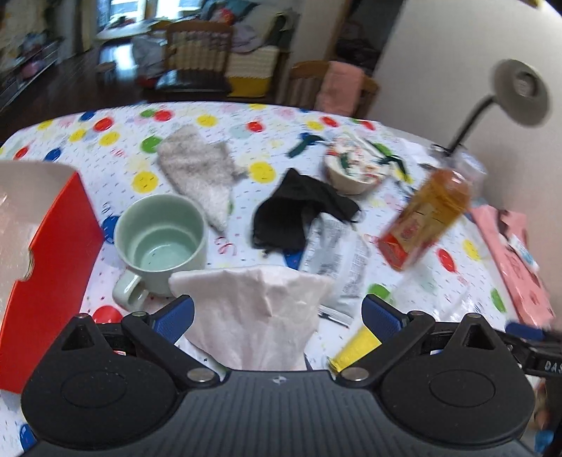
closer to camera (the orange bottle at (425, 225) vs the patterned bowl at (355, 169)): The orange bottle.
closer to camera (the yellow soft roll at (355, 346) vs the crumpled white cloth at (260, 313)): The crumpled white cloth.
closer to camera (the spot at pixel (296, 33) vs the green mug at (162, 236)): The green mug at (162, 236).
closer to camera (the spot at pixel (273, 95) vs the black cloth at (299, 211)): The black cloth at (299, 211).
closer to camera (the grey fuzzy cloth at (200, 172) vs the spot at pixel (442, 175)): The spot at pixel (442, 175).
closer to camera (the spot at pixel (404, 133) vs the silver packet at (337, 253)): The silver packet at (337, 253).
